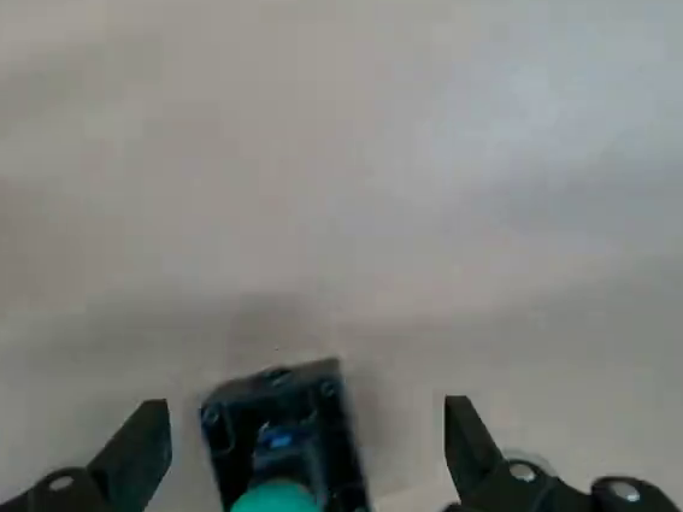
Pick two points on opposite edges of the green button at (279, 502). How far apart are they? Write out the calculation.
Real span ≈ 3.3 cm
Endpoints: (236, 502), (314, 502)
Apparent span = 314 - 236 = 78 px
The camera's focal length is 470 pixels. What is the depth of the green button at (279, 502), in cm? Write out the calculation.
Distance from the camera = focal length × real span / apparent span = 470 × 3.3 / 78 = 19.9 cm
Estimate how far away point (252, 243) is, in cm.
25.5
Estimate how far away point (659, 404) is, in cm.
24.6
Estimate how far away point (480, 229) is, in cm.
24.9
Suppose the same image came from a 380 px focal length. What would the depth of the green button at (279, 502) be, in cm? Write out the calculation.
Distance from the camera = focal length × real span / apparent span = 380 × 3.3 / 78 = 16.1 cm
